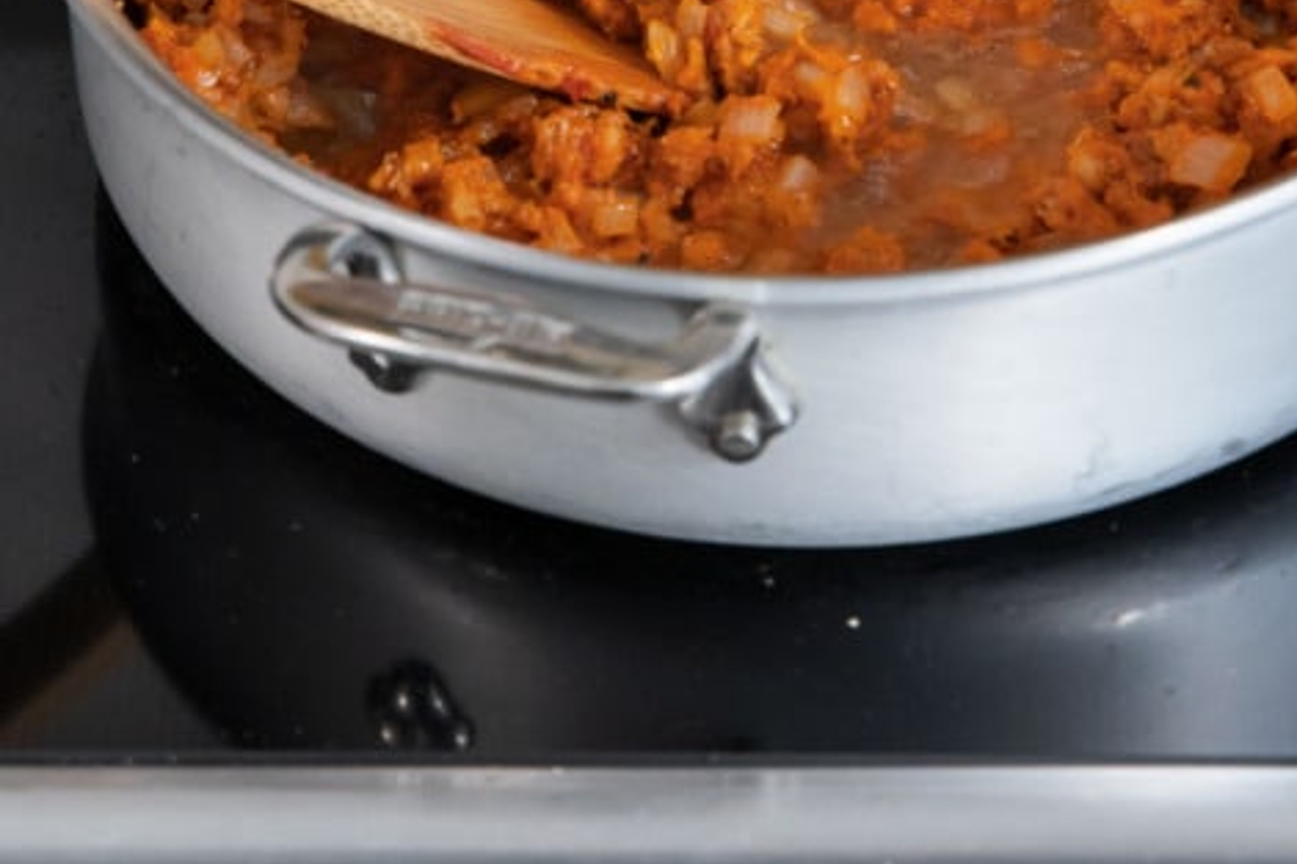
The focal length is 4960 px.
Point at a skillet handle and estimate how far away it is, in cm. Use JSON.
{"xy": [525, 340], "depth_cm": 87.0}
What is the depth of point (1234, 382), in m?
0.921
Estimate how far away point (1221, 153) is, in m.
1.005
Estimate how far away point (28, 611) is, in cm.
93.7
